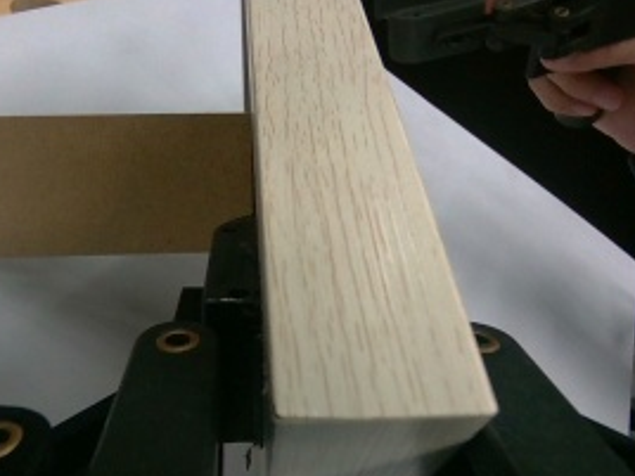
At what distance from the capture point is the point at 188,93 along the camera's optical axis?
0.366 meters

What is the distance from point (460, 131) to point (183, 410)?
0.525 m

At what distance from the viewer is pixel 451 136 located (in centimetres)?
52.7

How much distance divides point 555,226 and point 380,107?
1.546 feet

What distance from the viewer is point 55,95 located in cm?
30.2

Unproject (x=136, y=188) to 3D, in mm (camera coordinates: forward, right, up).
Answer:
(186, -68, 19)

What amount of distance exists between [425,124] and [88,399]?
0.409m

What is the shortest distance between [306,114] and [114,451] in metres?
0.058

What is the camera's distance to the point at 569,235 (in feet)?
1.682

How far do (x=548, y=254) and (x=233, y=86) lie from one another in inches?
11.96

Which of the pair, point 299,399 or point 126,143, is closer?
point 299,399

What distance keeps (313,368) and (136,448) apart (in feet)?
0.070

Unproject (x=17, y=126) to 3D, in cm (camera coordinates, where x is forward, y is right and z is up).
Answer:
(17.5, -10.9, 4.1)

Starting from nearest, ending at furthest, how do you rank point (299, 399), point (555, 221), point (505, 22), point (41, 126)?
point (299, 399), point (41, 126), point (505, 22), point (555, 221)

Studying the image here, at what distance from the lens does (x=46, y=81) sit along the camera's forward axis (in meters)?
0.305

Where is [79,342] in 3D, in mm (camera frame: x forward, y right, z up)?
(219, -107, -47)

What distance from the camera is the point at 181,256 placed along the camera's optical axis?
0.903 ft

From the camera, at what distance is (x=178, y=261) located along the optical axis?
27.2cm

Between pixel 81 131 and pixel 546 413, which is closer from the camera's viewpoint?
pixel 546 413

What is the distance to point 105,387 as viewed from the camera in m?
0.214

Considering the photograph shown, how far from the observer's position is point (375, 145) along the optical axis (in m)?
0.083

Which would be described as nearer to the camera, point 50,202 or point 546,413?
point 546,413

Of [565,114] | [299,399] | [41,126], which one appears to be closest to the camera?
[299,399]
